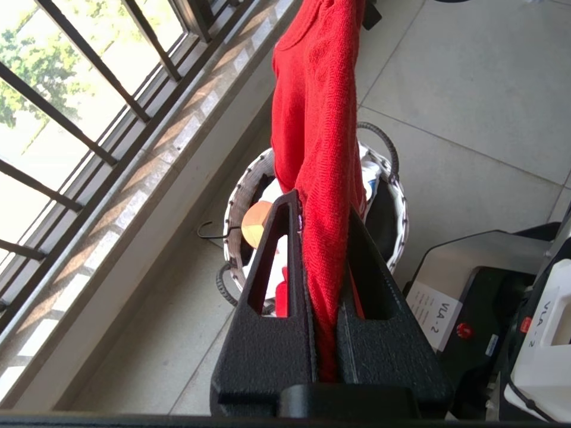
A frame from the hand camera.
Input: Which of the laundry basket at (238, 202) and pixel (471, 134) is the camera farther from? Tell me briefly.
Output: Looks like pixel (471, 134).
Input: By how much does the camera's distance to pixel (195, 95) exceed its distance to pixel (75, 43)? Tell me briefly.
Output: Approximately 32.7 centimeters.
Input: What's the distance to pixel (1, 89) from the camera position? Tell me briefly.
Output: About 65.9 centimeters.
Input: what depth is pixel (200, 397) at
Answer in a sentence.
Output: Pixel (200, 397) sits about 101.2 centimeters away.
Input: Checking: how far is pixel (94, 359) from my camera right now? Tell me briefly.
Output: 103.8 centimeters.
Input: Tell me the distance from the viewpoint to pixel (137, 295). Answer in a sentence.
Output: That's 107.1 centimeters.
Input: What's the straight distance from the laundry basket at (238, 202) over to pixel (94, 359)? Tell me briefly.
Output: 63.1 centimeters
